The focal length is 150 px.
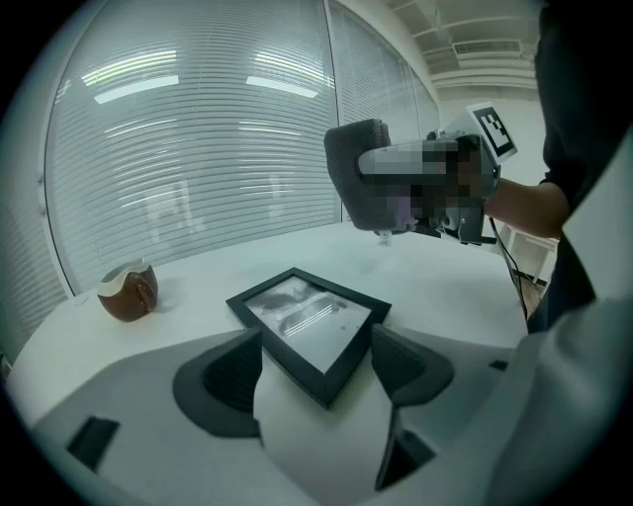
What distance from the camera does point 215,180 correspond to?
362 mm

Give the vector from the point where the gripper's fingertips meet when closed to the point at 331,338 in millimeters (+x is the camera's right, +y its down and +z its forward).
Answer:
(6, 19, 6)

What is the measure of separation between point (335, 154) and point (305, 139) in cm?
48.5

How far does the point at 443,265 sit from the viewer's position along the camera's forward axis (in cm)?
23.5

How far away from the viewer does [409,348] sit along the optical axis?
4.9 centimetres

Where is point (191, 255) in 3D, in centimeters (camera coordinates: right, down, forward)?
(-38.0, 0.8, 37.9)

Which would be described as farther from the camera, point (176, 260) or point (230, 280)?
point (176, 260)

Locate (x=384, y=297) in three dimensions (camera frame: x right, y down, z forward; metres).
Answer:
(0.087, 0.057, 0.175)

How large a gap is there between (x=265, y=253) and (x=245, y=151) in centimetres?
33.0

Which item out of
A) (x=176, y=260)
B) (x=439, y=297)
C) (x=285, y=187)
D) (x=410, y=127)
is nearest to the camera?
(x=439, y=297)

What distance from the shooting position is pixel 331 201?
641mm

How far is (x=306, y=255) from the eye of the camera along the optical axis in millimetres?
322

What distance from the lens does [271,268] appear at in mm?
271

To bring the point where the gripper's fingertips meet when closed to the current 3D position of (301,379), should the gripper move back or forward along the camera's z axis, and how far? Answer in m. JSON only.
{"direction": "back", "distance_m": 0.029}

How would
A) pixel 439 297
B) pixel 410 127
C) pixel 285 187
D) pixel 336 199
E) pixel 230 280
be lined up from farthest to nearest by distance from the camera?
pixel 410 127 > pixel 336 199 > pixel 285 187 > pixel 230 280 > pixel 439 297

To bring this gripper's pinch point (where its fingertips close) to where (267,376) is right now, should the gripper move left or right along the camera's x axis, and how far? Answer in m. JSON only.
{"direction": "left", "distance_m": 0.045}

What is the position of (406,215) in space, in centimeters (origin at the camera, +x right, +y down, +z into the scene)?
(8.8, -3.6, 12.9)

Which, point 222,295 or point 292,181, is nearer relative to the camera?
point 222,295

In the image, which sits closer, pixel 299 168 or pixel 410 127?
pixel 299 168

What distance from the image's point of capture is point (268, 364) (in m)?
0.102

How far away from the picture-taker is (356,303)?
15.3cm

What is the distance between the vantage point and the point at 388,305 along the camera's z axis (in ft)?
0.465

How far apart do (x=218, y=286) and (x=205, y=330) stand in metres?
0.099

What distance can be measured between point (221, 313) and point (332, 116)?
769 millimetres

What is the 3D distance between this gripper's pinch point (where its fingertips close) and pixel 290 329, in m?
0.039

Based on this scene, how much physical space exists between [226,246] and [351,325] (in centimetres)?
43.6

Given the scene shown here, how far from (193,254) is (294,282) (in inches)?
15.45
